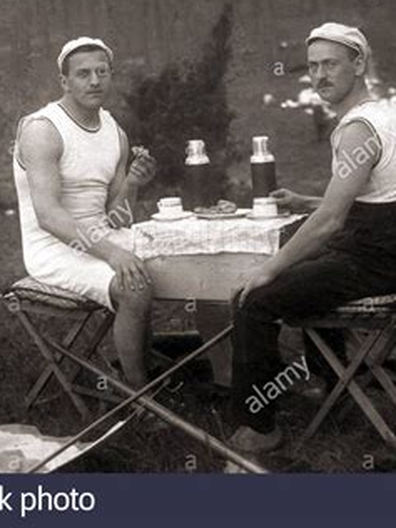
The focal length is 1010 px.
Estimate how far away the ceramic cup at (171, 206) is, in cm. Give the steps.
Edge pixels: (157, 207), (182, 207)
Actual size ≈ 10.8 cm
Size in the image = 182 − 157 = 25 px
Distance = focal length × actual size / size in the image = 1010 × 10.8 / 25 = 436.3 cm
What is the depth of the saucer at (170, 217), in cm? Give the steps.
Edge pixels: (152, 217), (193, 215)
Actual size ≈ 17.5 cm
Size in the image = √((193 − 152)² + (217 − 215)²) = 41 px
Distance = focal length × actual size / size in the image = 1010 × 17.5 / 41 = 431.1 cm
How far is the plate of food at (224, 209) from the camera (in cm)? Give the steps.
Edge pixels: (193, 211), (248, 209)
Actual size ≈ 23.5 cm
Size in the image = √((248 − 193)² + (211 − 209)²) = 55 px
Distance = focal length × actual size / size in the image = 1010 × 23.5 / 55 = 431.5 cm
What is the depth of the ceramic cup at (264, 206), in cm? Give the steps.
Edge pixels: (251, 210), (278, 210)
Actual size ≈ 11.1 cm
Size in the image = 278 − 251 = 27 px
Distance = focal length × actual size / size in the image = 1010 × 11.1 / 27 = 415.2 cm
